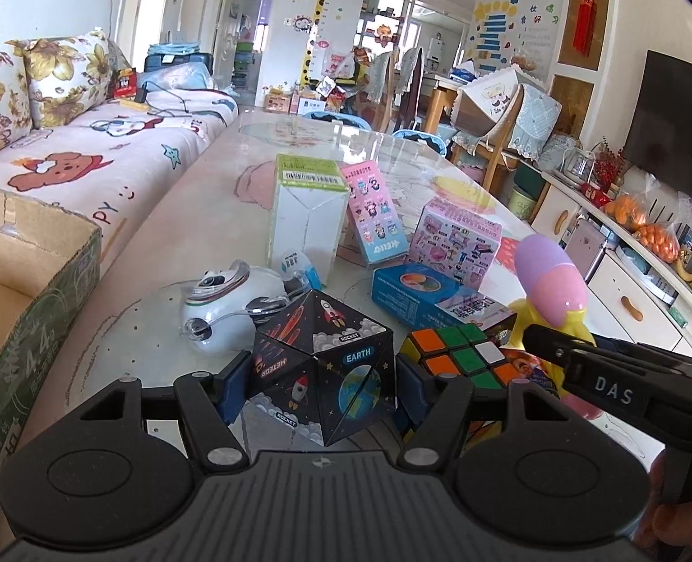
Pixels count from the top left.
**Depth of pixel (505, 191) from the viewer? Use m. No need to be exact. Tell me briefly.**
The range from the camera to pixel (505, 191) is 1.83 metres.

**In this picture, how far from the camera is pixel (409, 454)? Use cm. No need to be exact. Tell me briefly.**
Pixel (409, 454) sits 6 centimetres from the camera.

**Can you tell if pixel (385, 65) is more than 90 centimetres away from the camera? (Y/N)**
Y

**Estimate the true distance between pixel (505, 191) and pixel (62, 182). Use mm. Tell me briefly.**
The distance from pixel (505, 191) to pixel (62, 182) is 2083 millimetres.

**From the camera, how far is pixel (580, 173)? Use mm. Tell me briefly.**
The z-distance from the camera to pixel (580, 173) is 1247 millimetres.

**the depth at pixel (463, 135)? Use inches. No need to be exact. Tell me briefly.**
Pixel (463, 135) lies at roughly 72 inches from the camera.

